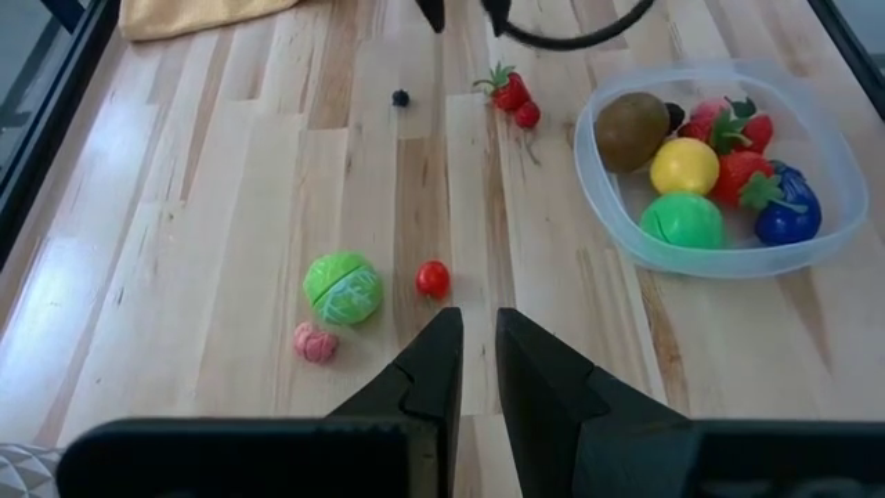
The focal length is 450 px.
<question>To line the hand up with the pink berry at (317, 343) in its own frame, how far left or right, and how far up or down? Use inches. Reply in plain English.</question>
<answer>The in-plane displacement from the gripper axis to the pink berry at (317, 343) amounts to 3.7 inches left and 3.8 inches down.</answer>
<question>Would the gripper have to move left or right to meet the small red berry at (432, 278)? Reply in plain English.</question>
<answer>The small red berry at (432, 278) lies to the gripper's left.</answer>
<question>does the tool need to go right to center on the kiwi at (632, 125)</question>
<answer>Yes.</answer>
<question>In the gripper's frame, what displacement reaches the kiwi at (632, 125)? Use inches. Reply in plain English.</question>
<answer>In gripper coordinates, the offset from the fingertips to the kiwi at (632, 125) is 4.8 inches right, 1.3 inches up and 9.1 inches forward.</answer>
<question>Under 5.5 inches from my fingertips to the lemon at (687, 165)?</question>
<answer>No.</answer>
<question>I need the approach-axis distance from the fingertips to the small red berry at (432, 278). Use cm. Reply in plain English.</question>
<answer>The fingertips would come level with the small red berry at (432, 278) after a forward move of 18.1 centimetres.</answer>
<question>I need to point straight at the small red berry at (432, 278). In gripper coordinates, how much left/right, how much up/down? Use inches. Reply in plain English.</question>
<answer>The sideways and vertical offset from the gripper's axis to the small red berry at (432, 278) is 0.8 inches left and 2.5 inches down.</answer>
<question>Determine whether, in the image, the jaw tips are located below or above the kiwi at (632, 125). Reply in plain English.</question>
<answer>In the image, the jaw tips are below the kiwi at (632, 125).</answer>
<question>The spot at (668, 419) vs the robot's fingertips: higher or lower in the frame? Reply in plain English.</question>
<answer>In the frame, the spot at (668, 419) appears lower than the robot's fingertips.</answer>
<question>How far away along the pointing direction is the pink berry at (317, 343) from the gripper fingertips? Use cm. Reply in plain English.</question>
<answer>To be level with the pink berry at (317, 343), the gripper must still advance 15.3 centimetres.</answer>
